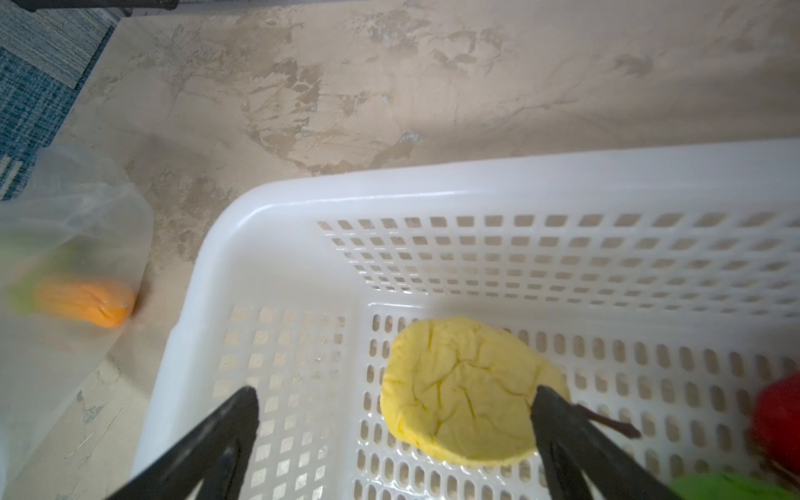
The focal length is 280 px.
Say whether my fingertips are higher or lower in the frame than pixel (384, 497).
Higher.

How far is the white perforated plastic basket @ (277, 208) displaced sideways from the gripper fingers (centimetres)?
Left by 5.0 centimetres.

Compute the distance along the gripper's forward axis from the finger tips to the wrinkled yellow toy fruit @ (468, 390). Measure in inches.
1.0 inches.

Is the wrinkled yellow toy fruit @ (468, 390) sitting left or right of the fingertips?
Right.

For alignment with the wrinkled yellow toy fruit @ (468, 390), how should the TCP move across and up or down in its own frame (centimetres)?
Right by 3.4 centimetres, down by 2.5 centimetres.

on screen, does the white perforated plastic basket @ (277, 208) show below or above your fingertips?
Above.

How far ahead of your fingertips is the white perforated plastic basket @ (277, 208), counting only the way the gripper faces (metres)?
0.055 metres.

